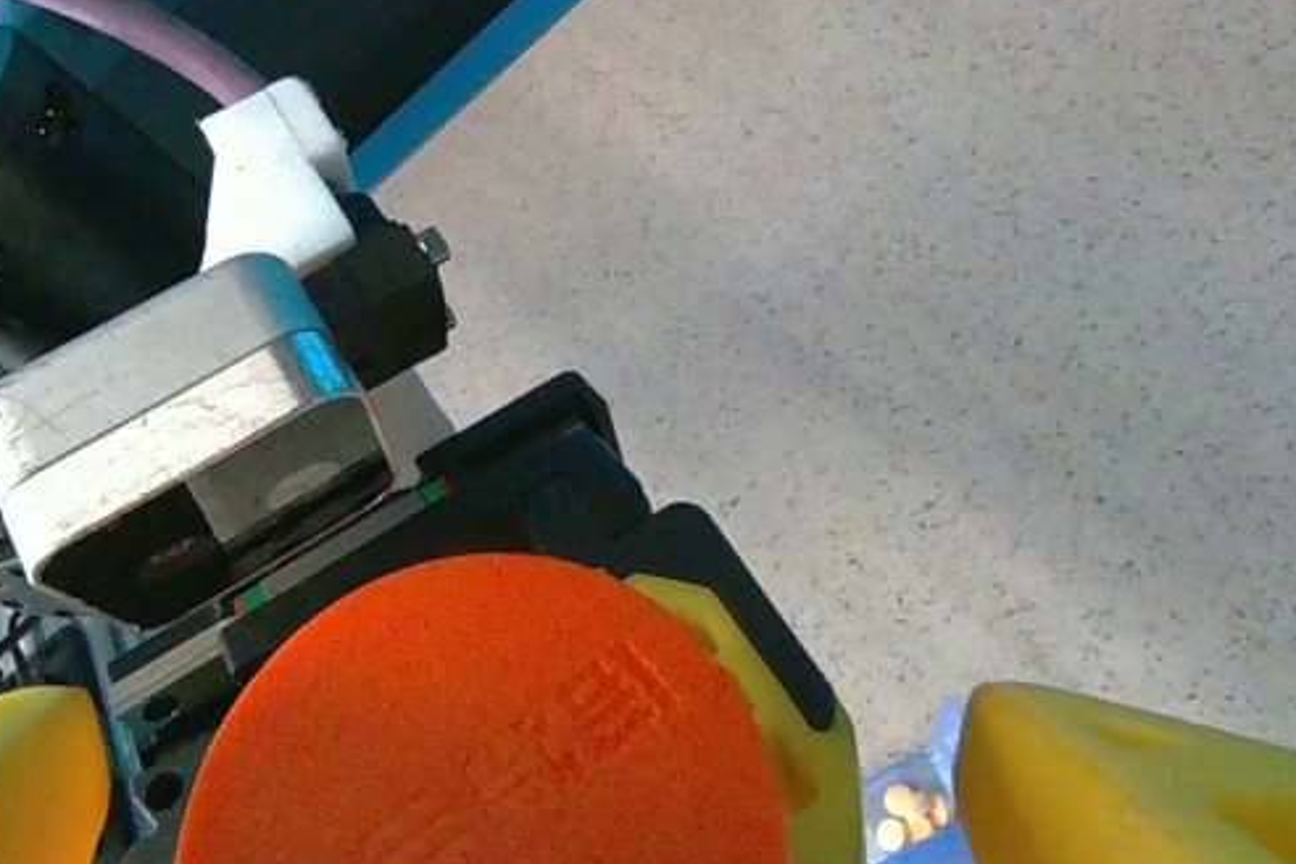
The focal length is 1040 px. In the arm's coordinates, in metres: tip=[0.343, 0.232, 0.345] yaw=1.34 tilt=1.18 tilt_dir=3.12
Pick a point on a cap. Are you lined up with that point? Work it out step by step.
Cap: pixel (486, 794)
Going straight down, the gripper lands at: (527, 738)
Gap right in the picture ≈ 0.004 m
Gap up in the picture ≈ -0.008 m
Picture right, in the arm's axes = (cos(yaw), sin(yaw)) = (cos(1.34), sin(1.34)) = (0.229, 0.973)
Picture up, in the arm's axes = (-sin(yaw), cos(yaw)) = (-0.973, 0.229)
Move = gap right · picture right + gap up · picture up = 0.004 · (0.229, 0.973) + (-0.008) · (-0.973, 0.229) = (0.009, 0.002) m
Goal = tip + move = (0.343, 0.232) + (0.009, 0.002) = (0.352, 0.234) m
Distance to move = √(0.009² + 0.002²) = 0.009 m
Lined up (within 0.02 m)? 0.009 < 0.02, so yes
